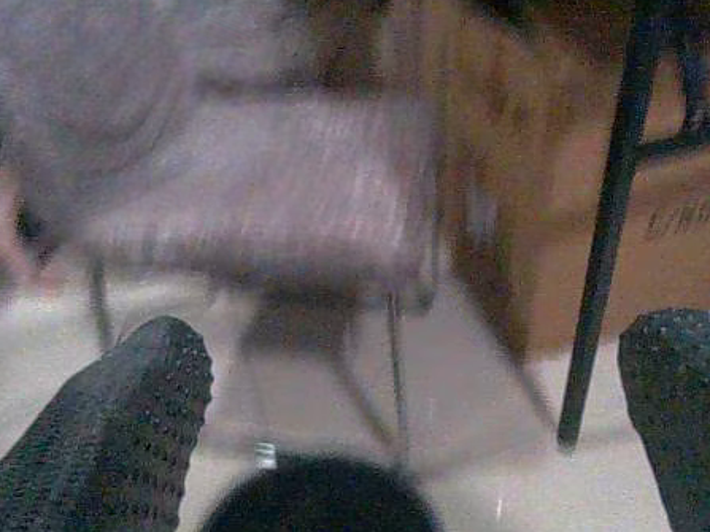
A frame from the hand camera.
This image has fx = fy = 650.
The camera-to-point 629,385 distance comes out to 9.7 centimetres.
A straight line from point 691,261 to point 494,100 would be 40.8 centimetres long.
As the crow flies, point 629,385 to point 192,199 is 72.1 centimetres.
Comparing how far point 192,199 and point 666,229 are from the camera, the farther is point 666,229.
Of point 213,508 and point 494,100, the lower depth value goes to point 213,508.
